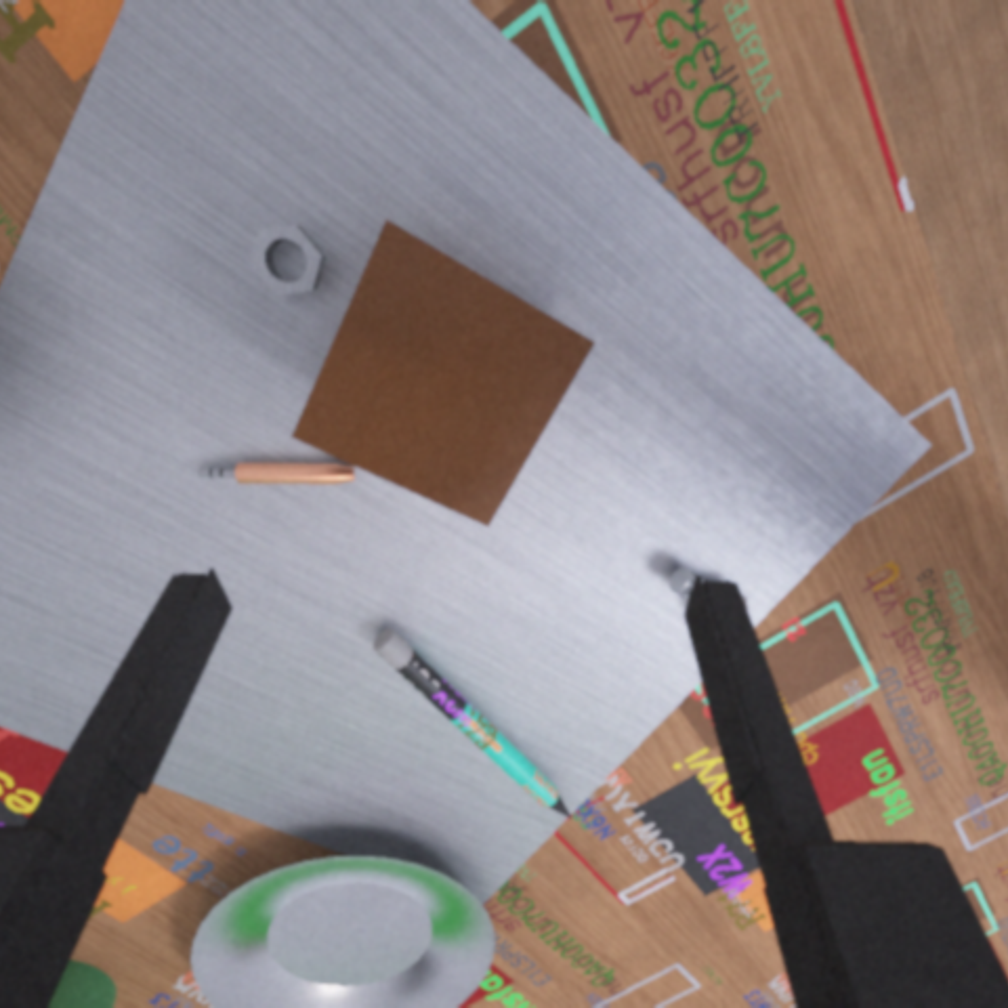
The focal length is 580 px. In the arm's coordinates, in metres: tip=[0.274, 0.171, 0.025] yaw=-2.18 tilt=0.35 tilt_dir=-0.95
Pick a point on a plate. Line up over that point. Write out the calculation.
Plate: at (345, 939)
Where the gripper would land: (449, 486)
Offset right in the picture ~ -0.063 m
Offset up in the picture ~ -0.284 m
Picture right, in the arm's axes = (cos(yaw), sin(yaw)) = (cos(-2.18), sin(-2.18)) = (-0.572, -0.820)
Picture up, in the arm's axes = (-sin(yaw), cos(yaw)) = (0.820, -0.572)
Move = offset right * picture right + offset up * picture up = -0.063 * (-0.572, -0.820) + (-0.284) * (0.820, -0.572) = (-0.197, 0.214) m
Goal = tip + move = (0.274, 0.171) + (-0.197, 0.214) = (0.077, 0.385) m
Length of the move = sqrt((-0.197)**2 + 0.214**2) = 0.291 m
Already lined up (within 0.02 m)? 0.291 >= 0.02, so no
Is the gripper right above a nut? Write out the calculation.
Nut: at (269, 269)
Where the gripper would land: (449, 486)
Offset right in the picture ~ -0.055 m
Offset up in the picture ~ 0.056 m
Picture right, in the arm's axes = (cos(yaw), sin(yaw)) = (cos(-2.18), sin(-2.18)) = (-0.572, -0.820)
Picture up, in the arm's axes = (-sin(yaw), cos(yaw)) = (0.820, -0.572)
Move = offset right * picture right + offset up * picture up = -0.055 * (-0.572, -0.820) + 0.056 * (0.820, -0.572) = (0.077, 0.013) m
Goal = tip + move = (0.274, 0.171) + (0.077, 0.013) = (0.351, 0.184) m
Length of the move = sqrt(0.077**2 + 0.013**2) = 0.078 m
Lined up (within 0.02 m)? 0.078 >= 0.02, so no
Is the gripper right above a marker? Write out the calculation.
Marker: at (467, 719)
Where the gripper would land: (449, 486)
Offset right in the picture ~ 0.006 m
Offset up in the picture ~ -0.130 m
Picture right, in the arm's axes = (cos(yaw), sin(yaw)) = (cos(-2.18), sin(-2.18)) = (-0.572, -0.820)
Picture up, in the arm's axes = (-sin(yaw), cos(yaw)) = (0.820, -0.572)
Move = offset right * picture right + offset up * picture up = 0.006 * (-0.572, -0.820) + (-0.130) * (0.820, -0.572) = (-0.110, 0.069) m
Goal = tip + move = (0.274, 0.171) + (-0.110, 0.069) = (0.164, 0.240) m
Length of the move = sqrt((-0.110)**2 + 0.069**2) = 0.130 m
Lined up (within 0.02 m)? 0.130 >= 0.02, so no
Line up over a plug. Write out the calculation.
Plug: at (282, 473)
Where the gripper would land: (449, 486)
Offset right in the picture ~ -0.060 m
Offset up in the picture ~ -0.012 m (measured in the arm's xy plane; from this camera angle, the point appears above the landing spot)
Picture right, in the arm's axes = (cos(yaw), sin(yaw)) = (cos(-2.18), sin(-2.18)) = (-0.572, -0.820)
Picture up, in the arm's axes = (-sin(yaw), cos(yaw)) = (0.820, -0.572)
Move = offset right * picture right + offset up * picture up = -0.060 * (-0.572, -0.820) + (-0.012) * (0.820, -0.572) = (0.024, 0.056) m
Goal = tip + move = (0.274, 0.171) + (0.024, 0.056) = (0.298, 0.227) m
Length of the move = sqrt(0.024**2 + 0.056**2) = 0.061 m
Already lined up (within 0.02 m)? 0.061 >= 0.02, so no
